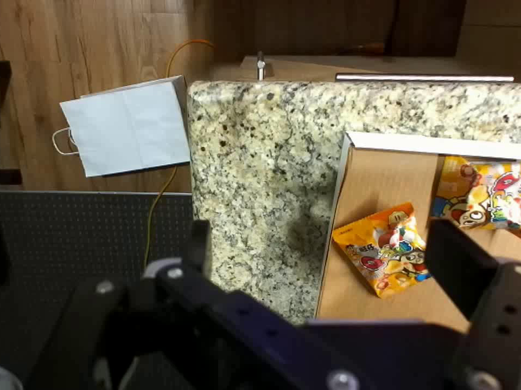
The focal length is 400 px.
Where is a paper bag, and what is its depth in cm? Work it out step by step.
Pixel: (128, 127)
Endpoints: (121, 87), (137, 172)
Size in pixels = √((137 - 121)² + (172 - 87)²) = 86 px
True size ≈ 26.6 cm
Distance = focal length × true size / size in pixels = 400 × 26.6 / 86 = 123.7 cm
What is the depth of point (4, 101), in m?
1.280
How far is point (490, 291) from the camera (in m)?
0.099
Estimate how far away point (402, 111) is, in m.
0.392
